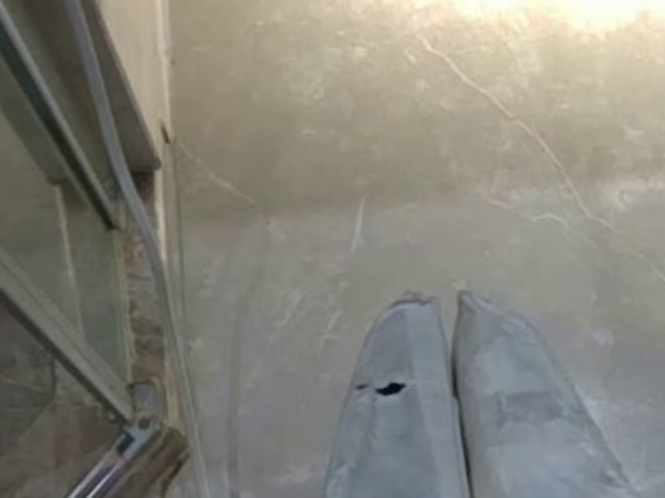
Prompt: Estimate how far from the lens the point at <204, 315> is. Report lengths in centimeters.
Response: Maybe 69.3 centimeters.

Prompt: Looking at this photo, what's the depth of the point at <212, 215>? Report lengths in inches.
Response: 28.3 inches from the camera.

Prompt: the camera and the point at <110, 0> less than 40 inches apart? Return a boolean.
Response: true

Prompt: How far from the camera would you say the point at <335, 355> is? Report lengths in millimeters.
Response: About 678 millimeters.

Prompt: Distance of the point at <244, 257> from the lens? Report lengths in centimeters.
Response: Its depth is about 70.9 centimeters.

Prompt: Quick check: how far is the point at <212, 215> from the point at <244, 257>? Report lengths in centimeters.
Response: The distance is about 3.6 centimeters.

